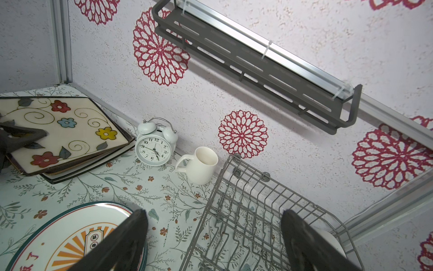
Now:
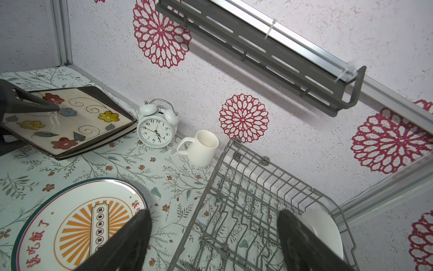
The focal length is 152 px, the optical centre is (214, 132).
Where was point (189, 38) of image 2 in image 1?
[188, 57]
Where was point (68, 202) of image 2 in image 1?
[60, 230]
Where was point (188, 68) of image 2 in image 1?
[187, 85]
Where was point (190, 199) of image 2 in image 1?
[190, 220]
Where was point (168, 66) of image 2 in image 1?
[167, 84]
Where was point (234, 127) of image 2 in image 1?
[233, 143]
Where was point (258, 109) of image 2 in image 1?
[256, 125]
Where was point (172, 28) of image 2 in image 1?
[171, 48]
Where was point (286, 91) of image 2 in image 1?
[284, 108]
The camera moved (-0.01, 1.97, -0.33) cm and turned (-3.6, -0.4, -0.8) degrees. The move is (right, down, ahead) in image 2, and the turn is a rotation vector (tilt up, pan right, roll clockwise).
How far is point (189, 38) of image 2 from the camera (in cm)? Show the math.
Same point in image 1: (188, 57)
Lens distortion: small, but non-square pixels can throw off triangulation
Depth by eye ≈ 46.2 cm
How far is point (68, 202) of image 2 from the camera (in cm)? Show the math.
Same point in image 1: (60, 230)
Lens distortion: small, but non-square pixels can throw off triangulation
Depth by eye ≈ 28.2 cm
